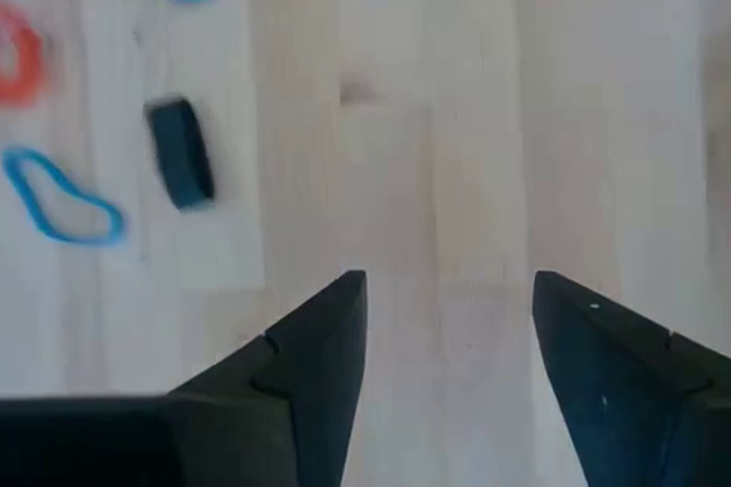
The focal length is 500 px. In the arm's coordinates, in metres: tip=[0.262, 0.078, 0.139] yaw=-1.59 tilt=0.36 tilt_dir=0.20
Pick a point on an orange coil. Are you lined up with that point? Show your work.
Orange coil: at (11, 91)
Going straight down, the gripper lands at: (454, 241)
Offset right in the image ≈ -0.245 m
Offset up in the image ≈ 0.082 m
Image right, in the arm's axes = (cos(yaw), sin(yaw)) = (cos(-1.59), sin(-1.59)) = (-0.019, -1.000)
Image up, in the arm's axes = (-sin(yaw), cos(yaw)) = (1.000, -0.019)
Move = offset right · image right + offset up · image up = -0.245 · (-0.019, -1.000) + 0.082 · (1.000, -0.019) = (0.087, 0.243) m
New position = tip + move = (0.262, 0.078) + (0.087, 0.243) = (0.349, 0.321) m
Length of the move = √(0.087² + 0.243²) = 0.258 m
Lined up (within 0.02 m)? 0.258 ≥ 0.02, so no
